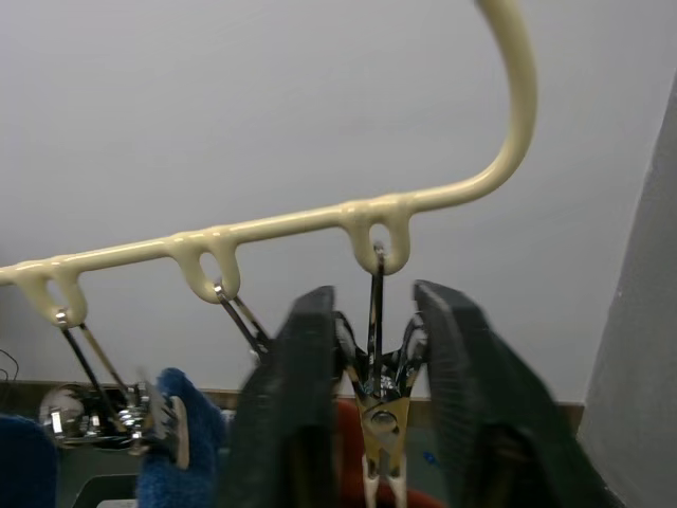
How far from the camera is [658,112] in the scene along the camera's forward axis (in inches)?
26.07

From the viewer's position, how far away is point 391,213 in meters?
0.116

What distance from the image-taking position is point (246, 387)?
7.0 centimetres

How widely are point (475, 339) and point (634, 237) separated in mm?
820

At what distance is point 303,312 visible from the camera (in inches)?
3.37

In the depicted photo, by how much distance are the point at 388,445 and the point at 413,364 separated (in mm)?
33

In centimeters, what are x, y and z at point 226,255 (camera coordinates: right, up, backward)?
(-3.5, -0.2, -13.0)

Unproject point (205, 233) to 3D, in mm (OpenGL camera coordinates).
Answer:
(-41, 5, -128)

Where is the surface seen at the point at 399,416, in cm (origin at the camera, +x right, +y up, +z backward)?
(1.6, -4.3, -10.7)

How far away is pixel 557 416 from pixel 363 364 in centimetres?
4.5

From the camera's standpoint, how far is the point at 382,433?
112 mm

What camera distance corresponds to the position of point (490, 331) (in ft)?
0.259

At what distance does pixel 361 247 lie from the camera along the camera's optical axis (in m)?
0.121

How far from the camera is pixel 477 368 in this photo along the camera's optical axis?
7.0cm

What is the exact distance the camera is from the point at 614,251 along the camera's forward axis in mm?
755
